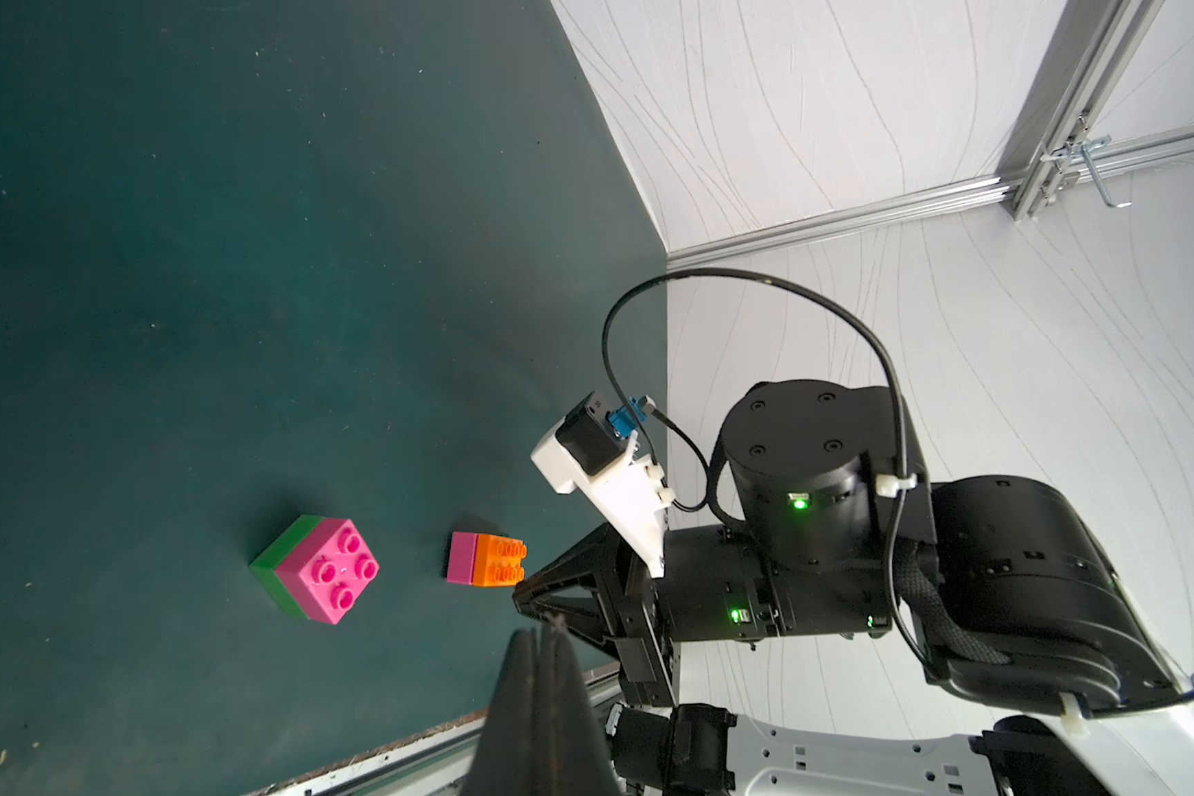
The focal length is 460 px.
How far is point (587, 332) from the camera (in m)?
0.571
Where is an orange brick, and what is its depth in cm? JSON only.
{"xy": [498, 556], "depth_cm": 33.2}
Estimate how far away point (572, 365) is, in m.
0.529
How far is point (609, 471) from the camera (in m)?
0.238
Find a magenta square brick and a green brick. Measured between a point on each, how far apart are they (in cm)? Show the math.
Magenta square brick: at (329, 567), depth: about 20.4 cm
Green brick: at (265, 564), depth: about 20.9 cm
Offset in the image plane: about 3.1 cm
Depth offset = 20.9 - 20.4 = 0.5 cm
Total distance = sqrt(offset in the image plane^2 + depth offset^2) = sqrt(3.1^2 + 0.5^2) = 3.1 cm
